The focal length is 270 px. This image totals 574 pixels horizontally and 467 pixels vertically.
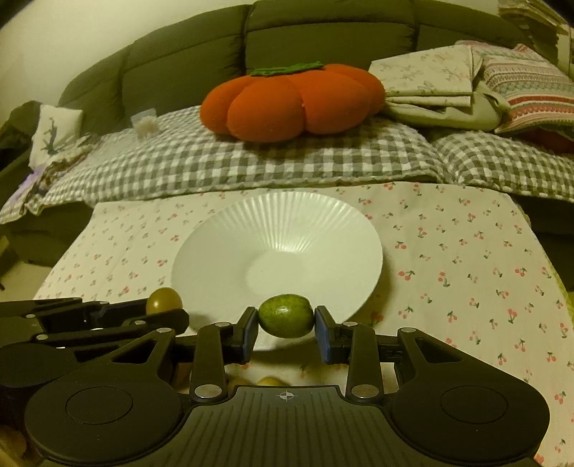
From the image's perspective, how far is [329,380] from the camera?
195mm

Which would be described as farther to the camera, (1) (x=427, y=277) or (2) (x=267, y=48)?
(2) (x=267, y=48)

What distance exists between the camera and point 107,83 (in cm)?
82.5

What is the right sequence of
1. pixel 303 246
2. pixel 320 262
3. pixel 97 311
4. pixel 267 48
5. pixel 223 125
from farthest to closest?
pixel 267 48 → pixel 223 125 → pixel 303 246 → pixel 320 262 → pixel 97 311

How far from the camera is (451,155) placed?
1.349 ft

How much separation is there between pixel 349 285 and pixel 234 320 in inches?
4.16

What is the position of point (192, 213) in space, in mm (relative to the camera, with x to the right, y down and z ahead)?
(-152, -55, 405)

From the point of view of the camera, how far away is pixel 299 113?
1.213 ft

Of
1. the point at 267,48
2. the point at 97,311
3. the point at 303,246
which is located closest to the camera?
the point at 97,311

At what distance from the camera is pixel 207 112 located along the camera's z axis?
1.392 ft

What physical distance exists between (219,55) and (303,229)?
0.825 m

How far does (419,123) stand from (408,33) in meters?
0.442

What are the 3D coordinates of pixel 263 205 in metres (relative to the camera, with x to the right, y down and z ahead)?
(-0.031, -0.054, 0.334)

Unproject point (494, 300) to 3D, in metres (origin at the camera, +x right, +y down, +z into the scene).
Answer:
(0.216, 0.055, 0.215)

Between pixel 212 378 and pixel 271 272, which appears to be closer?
pixel 212 378

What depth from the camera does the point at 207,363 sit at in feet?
0.229

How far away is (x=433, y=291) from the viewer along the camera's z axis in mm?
240

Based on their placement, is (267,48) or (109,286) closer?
(109,286)

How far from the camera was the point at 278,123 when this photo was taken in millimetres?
376

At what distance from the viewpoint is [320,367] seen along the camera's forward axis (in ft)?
0.672

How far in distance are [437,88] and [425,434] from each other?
0.595 m

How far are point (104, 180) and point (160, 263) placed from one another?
0.330 meters

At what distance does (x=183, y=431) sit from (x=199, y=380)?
0.020m
